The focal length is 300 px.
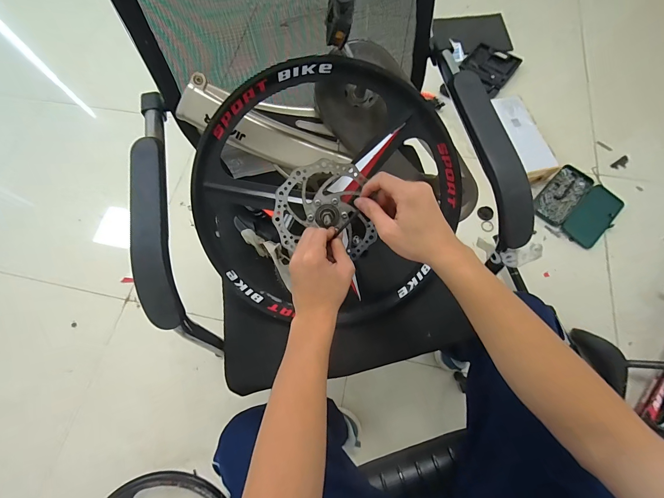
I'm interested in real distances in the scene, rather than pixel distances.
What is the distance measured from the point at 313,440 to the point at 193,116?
475 mm

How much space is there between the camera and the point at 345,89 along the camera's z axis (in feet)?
1.522

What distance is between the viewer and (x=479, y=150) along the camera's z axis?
0.426 meters

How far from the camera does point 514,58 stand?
126.1cm

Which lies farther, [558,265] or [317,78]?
[558,265]

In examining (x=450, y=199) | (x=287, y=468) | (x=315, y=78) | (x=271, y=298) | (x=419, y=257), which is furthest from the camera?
(x=271, y=298)

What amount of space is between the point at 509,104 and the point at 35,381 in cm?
197.7

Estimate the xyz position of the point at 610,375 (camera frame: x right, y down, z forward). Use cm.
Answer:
(78.4, 35.6, 83.9)

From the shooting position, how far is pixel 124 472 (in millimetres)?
866

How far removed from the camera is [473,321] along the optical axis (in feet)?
1.102

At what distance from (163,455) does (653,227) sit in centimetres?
175.5

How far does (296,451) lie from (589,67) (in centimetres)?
173.9

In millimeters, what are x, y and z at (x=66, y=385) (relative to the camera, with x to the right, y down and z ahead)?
(-888, 456, 995)

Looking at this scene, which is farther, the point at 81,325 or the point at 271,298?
the point at 81,325

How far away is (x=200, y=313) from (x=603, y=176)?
1.535m

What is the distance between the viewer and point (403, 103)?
42.7 centimetres

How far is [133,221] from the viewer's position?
0.394 m

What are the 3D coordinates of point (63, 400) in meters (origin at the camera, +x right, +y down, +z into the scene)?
(-0.890, 0.501, 0.987)

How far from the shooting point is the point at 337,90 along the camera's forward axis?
0.464m

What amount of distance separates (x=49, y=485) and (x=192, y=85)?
4.021ft

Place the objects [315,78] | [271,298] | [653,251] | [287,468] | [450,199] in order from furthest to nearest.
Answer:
[653,251] > [271,298] > [450,199] > [315,78] > [287,468]

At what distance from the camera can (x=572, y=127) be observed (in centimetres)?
117.5

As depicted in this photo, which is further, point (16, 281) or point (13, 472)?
point (16, 281)
